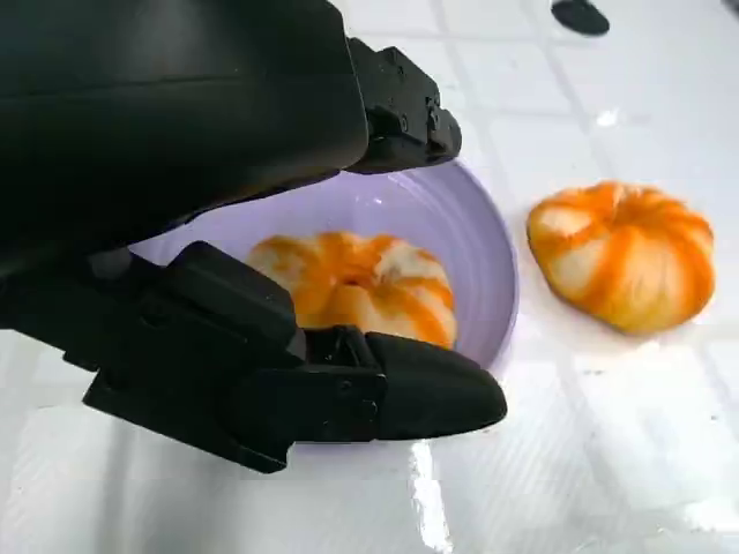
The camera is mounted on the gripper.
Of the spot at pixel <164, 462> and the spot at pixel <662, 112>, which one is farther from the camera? That would be the spot at pixel <662, 112>.
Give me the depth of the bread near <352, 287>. Close to 20.7 cm.
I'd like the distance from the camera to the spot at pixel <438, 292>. About 21.0 cm.
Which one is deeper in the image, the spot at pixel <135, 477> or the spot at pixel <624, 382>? The spot at pixel <624, 382> sits farther back.
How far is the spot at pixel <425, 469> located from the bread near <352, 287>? About 9.0 cm.
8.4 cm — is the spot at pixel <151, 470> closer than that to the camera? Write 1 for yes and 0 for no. 0
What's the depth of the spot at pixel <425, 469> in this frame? That's 20.8 cm.
